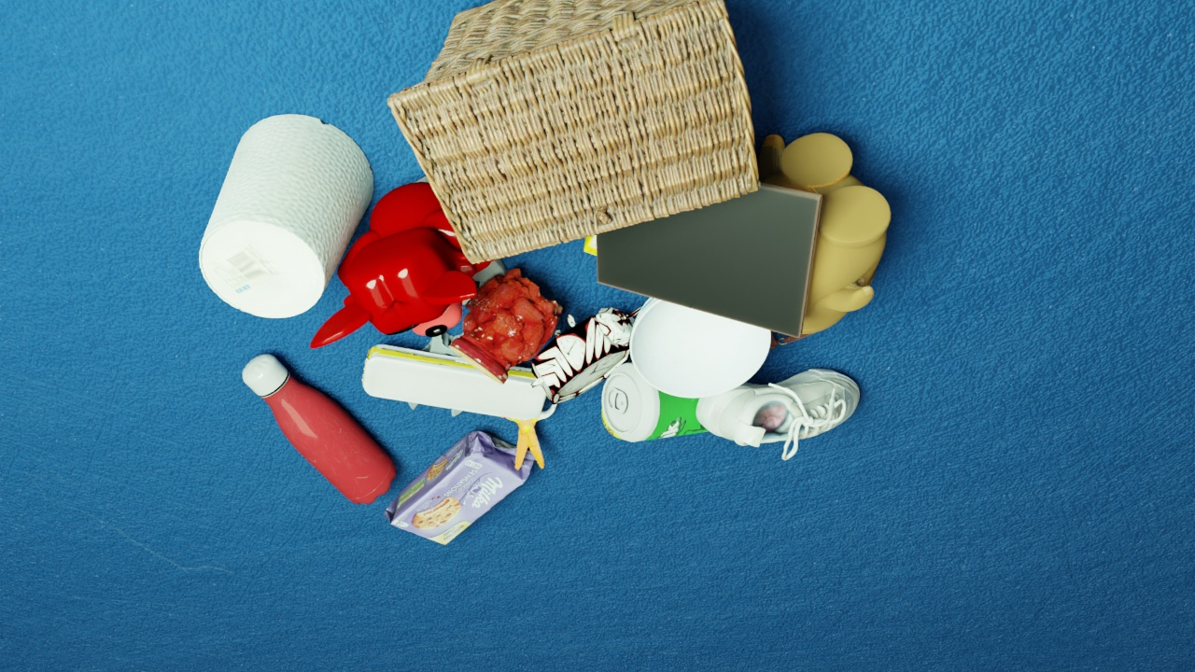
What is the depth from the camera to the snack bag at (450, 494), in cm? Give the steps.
Opposite edges: (403, 530), (510, 445)
Physical size across the view ~ 18.0 cm
Apparent size = sqrt((510 - 403)**2 + (530 - 445)**2) = 137 px
Focal length ~ 860 px
Distance from the camera = focal length * physical size / apparent size = 860 * 18.0 / 137 = 113.0 cm
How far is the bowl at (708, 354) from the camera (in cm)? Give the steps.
Opposite edges: (632, 328), (763, 364)
Physical size across the view ~ 14.3 cm
Apparent size = sqrt((763 - 632)**2 + (364 - 328)**2) = 136 px
Distance from the camera = focal length * physical size / apparent size = 860 * 14.3 / 136 = 90.4 cm
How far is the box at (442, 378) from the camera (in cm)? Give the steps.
Opposite edges: (363, 367), (545, 399)
Physical size across the view ~ 21.4 cm
Apparent size = sqrt((545 - 363)**2 + (399 - 367)**2) = 185 px
Distance from the camera = focal length * physical size / apparent size = 860 * 21.4 / 185 = 99.5 cm
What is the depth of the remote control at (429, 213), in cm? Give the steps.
Opposite edges: (394, 189), (482, 283)
Physical size across the view ~ 13.6 cm
Apparent size = sqrt((482 - 394)**2 + (283 - 189)**2) = 129 px
Distance from the camera = focal length * physical size / apparent size = 860 * 13.6 / 129 = 90.7 cm
